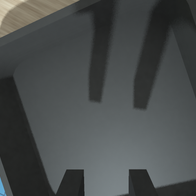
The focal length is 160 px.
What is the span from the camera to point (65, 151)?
0.543 feet

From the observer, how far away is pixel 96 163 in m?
0.159

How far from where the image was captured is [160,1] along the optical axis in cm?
12.1

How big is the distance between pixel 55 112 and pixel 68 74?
4.1cm

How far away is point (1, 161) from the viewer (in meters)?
0.133

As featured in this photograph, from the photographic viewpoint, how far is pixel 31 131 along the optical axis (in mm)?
172

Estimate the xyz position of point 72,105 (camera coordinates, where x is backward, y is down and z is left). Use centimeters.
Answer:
(-16.1, 0.7, 2.5)

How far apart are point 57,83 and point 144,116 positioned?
0.305 ft

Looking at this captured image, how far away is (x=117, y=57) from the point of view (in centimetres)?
14.9

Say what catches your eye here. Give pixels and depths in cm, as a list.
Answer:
- tray (112, 102): 15.2 cm

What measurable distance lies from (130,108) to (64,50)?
0.086 m

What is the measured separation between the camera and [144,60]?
0.144 meters

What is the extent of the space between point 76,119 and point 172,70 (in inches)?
4.00

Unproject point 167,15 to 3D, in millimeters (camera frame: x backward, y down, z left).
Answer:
(-133, -70, -59)

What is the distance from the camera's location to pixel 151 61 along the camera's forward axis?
14.3 cm
